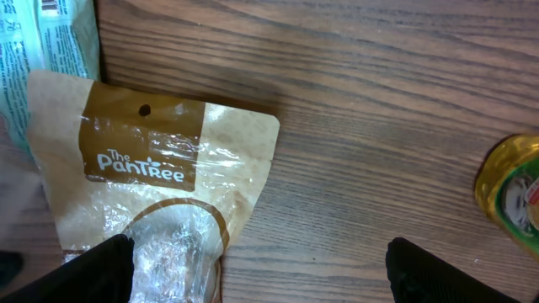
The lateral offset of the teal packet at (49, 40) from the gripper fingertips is 12.8 cm left.
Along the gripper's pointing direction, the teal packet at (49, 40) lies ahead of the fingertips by 9.8 cm.
